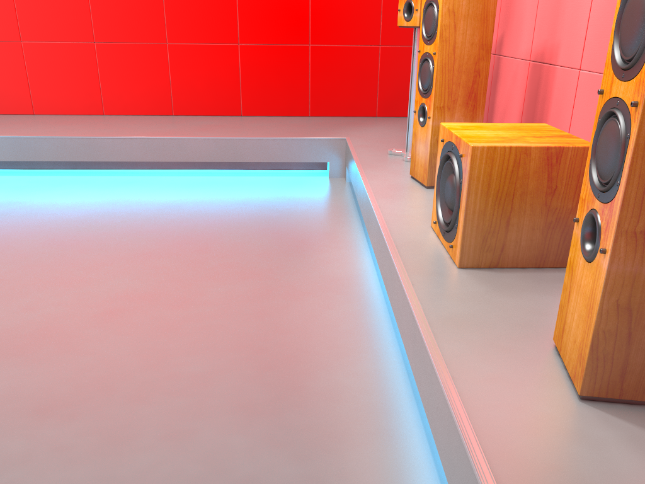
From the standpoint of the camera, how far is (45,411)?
4.56ft

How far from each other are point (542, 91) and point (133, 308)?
193cm

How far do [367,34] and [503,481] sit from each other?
3.58 meters

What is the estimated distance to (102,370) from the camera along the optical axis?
1555 mm

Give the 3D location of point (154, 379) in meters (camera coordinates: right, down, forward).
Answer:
(-0.46, 0.37, 1.52)

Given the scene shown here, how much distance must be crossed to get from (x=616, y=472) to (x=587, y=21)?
5.77 ft

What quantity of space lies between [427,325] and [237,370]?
573mm

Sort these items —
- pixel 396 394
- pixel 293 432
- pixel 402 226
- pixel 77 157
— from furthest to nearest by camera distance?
pixel 77 157 → pixel 402 226 → pixel 396 394 → pixel 293 432

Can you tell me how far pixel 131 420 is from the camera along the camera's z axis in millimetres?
1367

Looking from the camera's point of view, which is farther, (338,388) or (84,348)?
(84,348)

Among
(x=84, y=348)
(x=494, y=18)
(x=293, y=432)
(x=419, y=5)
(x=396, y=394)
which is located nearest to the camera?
(x=293, y=432)

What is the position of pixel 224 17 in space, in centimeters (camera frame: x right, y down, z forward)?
(-68, -155, 386)

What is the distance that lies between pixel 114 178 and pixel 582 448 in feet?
10.2

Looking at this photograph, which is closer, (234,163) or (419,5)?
(419,5)

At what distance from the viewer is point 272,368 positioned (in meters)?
1.57

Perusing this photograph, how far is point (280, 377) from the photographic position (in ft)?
5.04

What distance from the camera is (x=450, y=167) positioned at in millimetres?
1724

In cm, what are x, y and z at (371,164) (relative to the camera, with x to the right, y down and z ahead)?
(24, -38, 278)

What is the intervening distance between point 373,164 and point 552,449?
6.56ft

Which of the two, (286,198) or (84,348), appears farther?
(286,198)

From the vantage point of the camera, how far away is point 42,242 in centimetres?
244

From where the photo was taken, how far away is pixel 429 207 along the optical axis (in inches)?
84.6

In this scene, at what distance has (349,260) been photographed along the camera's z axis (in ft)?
7.52
